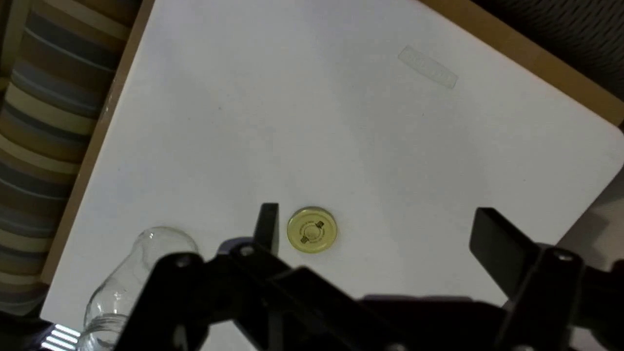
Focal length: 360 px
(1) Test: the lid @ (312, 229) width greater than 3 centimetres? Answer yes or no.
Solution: Yes.
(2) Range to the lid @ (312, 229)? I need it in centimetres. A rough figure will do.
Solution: 46
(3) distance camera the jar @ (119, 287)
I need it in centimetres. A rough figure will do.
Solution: 34
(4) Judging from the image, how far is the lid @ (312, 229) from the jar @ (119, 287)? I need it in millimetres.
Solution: 224
